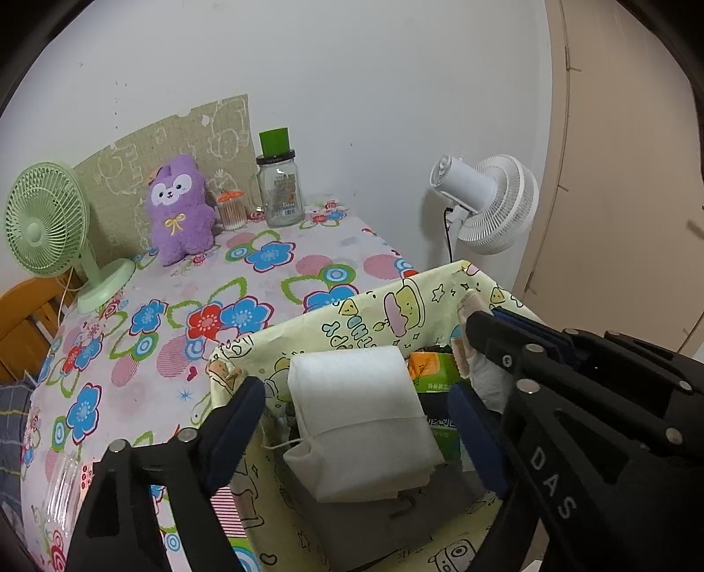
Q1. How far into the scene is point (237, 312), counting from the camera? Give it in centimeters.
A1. The depth is 31.3 cm.

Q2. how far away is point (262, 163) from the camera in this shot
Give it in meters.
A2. It's about 0.405 m away.

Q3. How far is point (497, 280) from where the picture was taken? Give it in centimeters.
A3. Close to 114.6 cm.

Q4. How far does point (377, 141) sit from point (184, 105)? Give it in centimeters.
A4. Roughly 46.5 cm.

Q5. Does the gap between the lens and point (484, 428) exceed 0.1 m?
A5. Nope

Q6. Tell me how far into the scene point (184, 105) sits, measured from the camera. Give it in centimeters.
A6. Its depth is about 35.4 cm.

